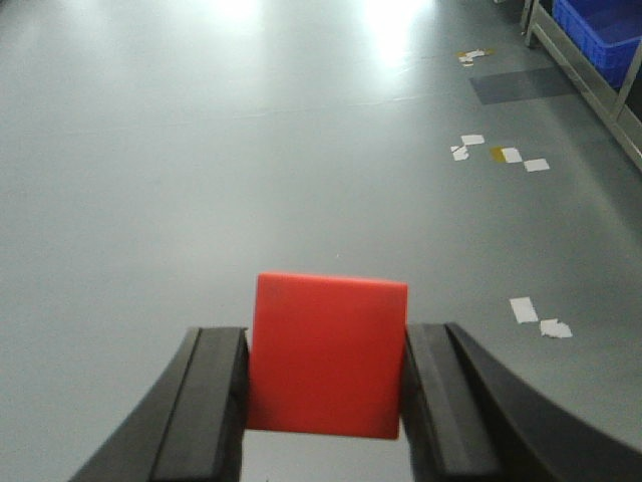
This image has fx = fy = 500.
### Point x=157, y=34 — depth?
2.35m

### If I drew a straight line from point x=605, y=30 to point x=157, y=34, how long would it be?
1.87m

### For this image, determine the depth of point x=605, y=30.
1.67m

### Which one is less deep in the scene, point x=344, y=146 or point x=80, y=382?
point x=80, y=382

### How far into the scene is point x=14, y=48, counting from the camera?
2.38m

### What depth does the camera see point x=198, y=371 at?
0.10m

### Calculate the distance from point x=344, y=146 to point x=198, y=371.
1.60m

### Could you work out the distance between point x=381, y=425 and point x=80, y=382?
1.27m

